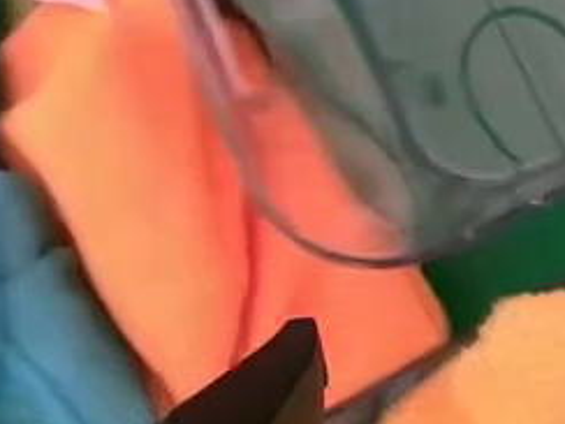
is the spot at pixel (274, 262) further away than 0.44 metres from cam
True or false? False.
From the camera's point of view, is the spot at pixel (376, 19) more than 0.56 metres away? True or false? False.
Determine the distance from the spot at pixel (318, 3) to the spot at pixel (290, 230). Around 0.10 metres, point to point.
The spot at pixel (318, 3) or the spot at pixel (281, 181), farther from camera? the spot at pixel (318, 3)
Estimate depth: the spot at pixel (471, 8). About 0.24 metres.
